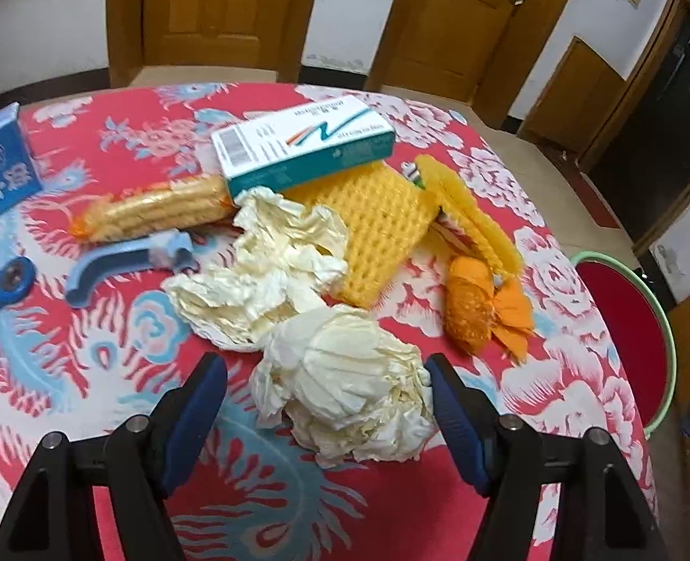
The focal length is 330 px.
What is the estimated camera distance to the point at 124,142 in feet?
0.65

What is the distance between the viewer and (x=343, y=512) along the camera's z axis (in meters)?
0.11

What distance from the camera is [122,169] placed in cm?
18.2

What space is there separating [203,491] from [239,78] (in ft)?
5.76

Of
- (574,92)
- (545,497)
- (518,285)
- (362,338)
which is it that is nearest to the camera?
(362,338)

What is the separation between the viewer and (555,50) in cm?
131.7

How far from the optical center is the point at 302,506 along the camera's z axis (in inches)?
4.38

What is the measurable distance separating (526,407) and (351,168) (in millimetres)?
170

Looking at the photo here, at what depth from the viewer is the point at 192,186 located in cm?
14.6

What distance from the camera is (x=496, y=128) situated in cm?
184.6

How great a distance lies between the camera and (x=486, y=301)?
6.60 inches

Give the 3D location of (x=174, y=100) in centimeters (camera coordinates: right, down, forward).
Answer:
(-15.7, -16.8, 24.2)

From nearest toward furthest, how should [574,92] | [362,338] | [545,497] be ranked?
[362,338] → [545,497] → [574,92]

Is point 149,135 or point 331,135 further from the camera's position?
point 149,135

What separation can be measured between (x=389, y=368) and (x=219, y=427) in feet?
0.25

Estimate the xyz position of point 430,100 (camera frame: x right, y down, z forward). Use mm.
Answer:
(548, -1120, 1783)

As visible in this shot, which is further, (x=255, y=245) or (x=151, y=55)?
(x=151, y=55)

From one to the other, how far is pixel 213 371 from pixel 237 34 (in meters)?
1.84

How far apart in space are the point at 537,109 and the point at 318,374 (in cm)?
238.0

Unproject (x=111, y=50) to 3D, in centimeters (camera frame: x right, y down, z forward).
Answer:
(-109.9, -109.3, 96.3)

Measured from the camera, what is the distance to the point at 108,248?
0.13m

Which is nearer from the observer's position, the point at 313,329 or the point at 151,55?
the point at 313,329

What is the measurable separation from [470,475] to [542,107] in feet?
7.89
